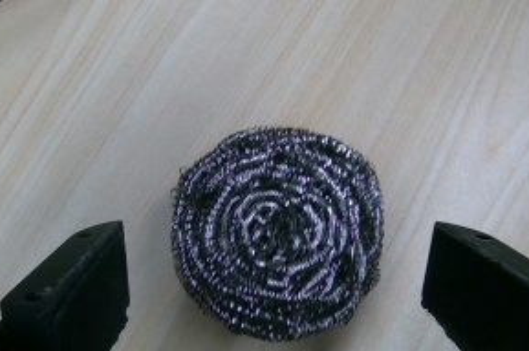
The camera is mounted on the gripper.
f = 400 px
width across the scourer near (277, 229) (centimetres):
5.3
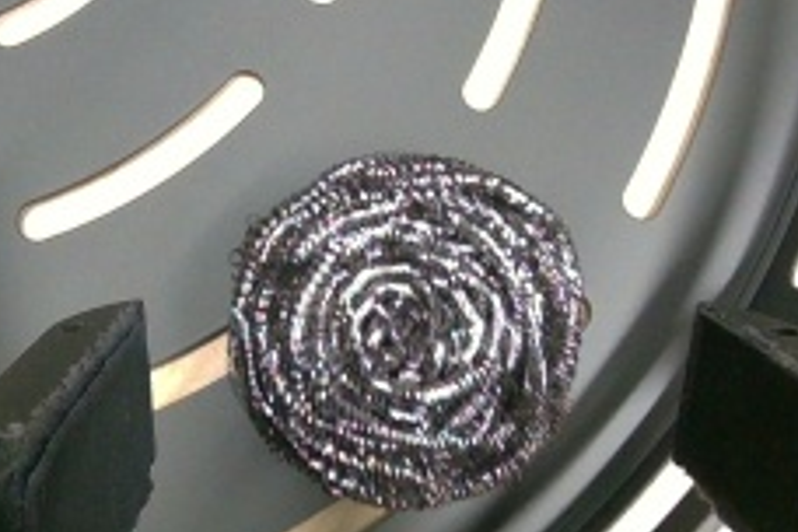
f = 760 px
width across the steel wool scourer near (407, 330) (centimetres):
5.4
